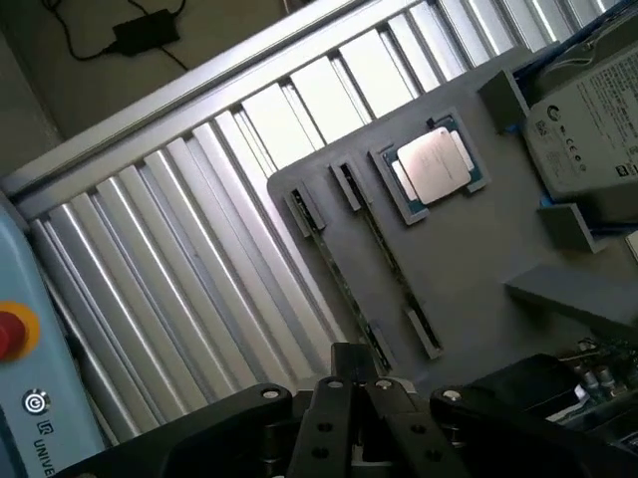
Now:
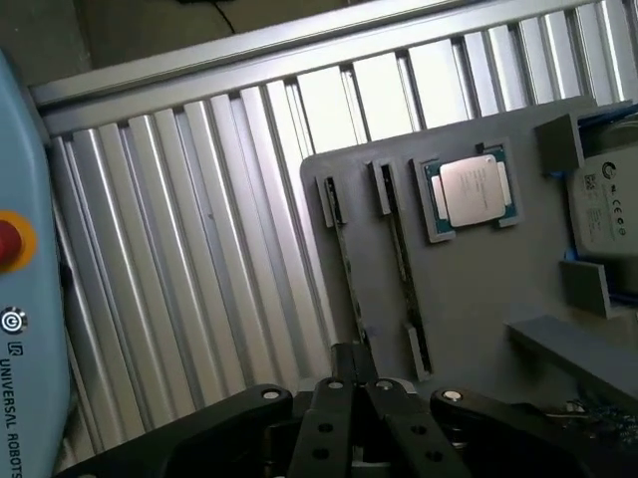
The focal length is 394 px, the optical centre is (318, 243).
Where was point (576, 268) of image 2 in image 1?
[553, 212]
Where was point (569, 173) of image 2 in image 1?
[521, 125]
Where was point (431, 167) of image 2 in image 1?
[388, 154]
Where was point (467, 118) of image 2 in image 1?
[411, 98]
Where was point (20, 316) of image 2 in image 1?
[41, 396]
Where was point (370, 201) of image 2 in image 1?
[341, 201]
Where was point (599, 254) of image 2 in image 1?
[570, 193]
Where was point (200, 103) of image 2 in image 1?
[158, 152]
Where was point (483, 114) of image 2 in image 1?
[427, 90]
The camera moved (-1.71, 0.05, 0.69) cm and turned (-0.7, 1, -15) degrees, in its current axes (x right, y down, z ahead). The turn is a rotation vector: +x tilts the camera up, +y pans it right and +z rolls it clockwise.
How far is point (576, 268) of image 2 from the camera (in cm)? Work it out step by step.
In image 1: (553, 212)
Lens distortion: small
Without the rotation = (553, 212) rotated by (0.7, -1, 15) degrees = (544, 268)
Shift in x = 544 - 576 = -32 px
Pixels from centre = 544 - 318 = 226 px
Depth = (focal length × move right - pixels from centre × move ahead) / shift = (394 × (-1.71) - 226 × 0.69) / (-32) = (-673.74 - 155.94) / (-32) = -829.68 / (-32) = 25.9 cm
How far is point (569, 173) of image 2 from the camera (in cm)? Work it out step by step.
In image 1: (521, 125)
Lens distortion: small
Without the rotation = (521, 125) rotated by (0.7, -1, 15) degrees = (537, 176)
Shift in x = 537 - 569 = -32 px
Pixels from centre = 537 - 318 = 219 px
Depth = (focal length × move right - pixels from centre × move ahead) / shift = (394 × (-1.71) - 219 × 0.69) / (-32) = (-673.74 - 151.11) / (-32) = -824.85 / (-32) = 25.8 cm
